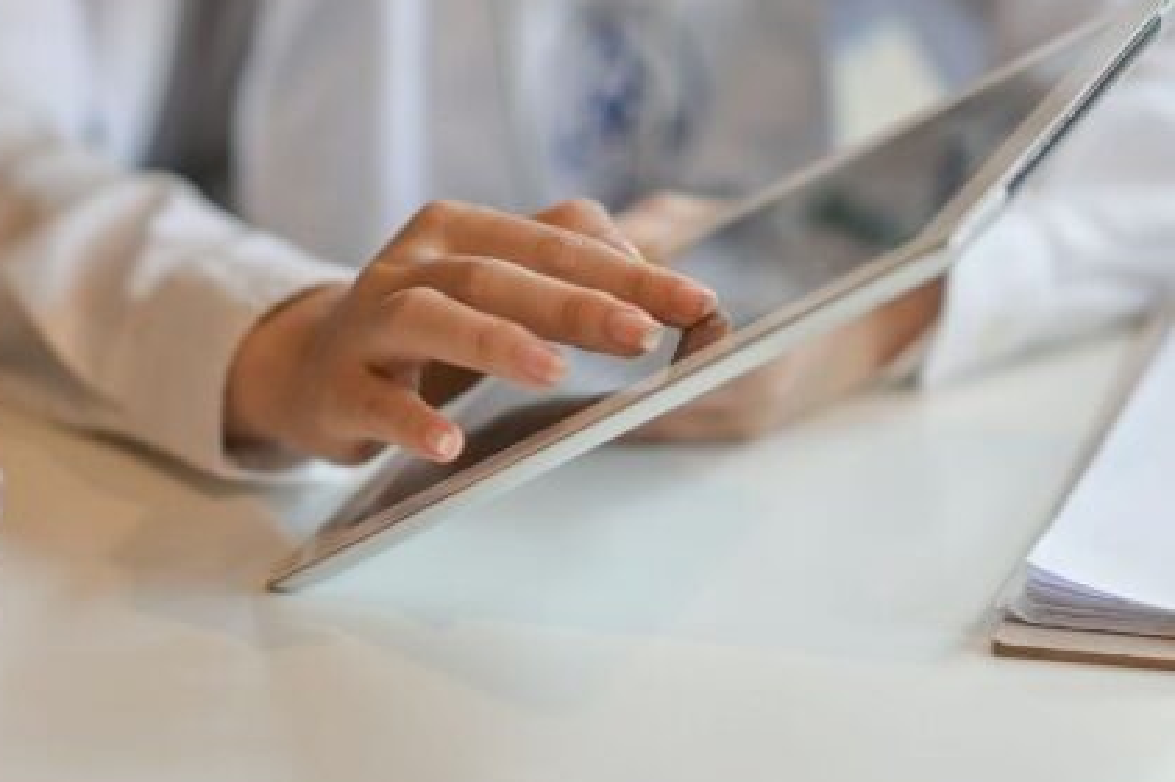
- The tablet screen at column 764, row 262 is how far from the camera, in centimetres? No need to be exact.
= 78
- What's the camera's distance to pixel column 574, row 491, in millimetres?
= 804
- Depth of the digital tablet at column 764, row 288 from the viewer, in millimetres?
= 745
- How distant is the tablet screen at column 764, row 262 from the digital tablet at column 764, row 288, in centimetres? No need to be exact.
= 3
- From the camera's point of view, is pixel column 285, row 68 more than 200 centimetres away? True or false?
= false
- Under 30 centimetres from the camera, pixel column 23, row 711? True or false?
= false
